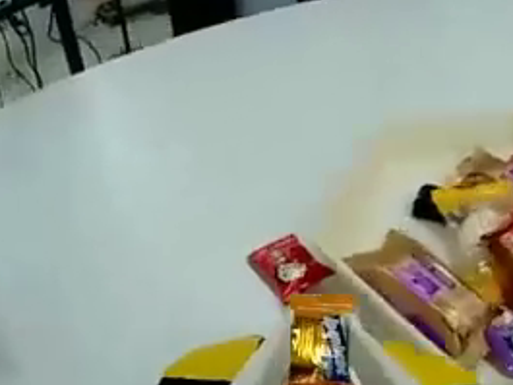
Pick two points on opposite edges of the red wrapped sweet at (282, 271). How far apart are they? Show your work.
True size ≈ 2.8 cm
Edge pixels: (269, 285), (306, 248)
Size in pixels = √((306 - 269)² + (285 - 248)²) = 52 px
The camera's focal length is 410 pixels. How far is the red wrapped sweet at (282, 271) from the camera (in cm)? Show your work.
Distance = focal length × true size / size in pixels = 410 × 2.8 / 52 = 22.1 cm
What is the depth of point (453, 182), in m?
0.258
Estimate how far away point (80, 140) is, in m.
0.353
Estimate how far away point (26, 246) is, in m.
0.236
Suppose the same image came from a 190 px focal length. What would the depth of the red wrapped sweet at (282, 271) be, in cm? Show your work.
Distance = focal length × true size / size in pixels = 190 × 2.8 / 52 = 10.2 cm
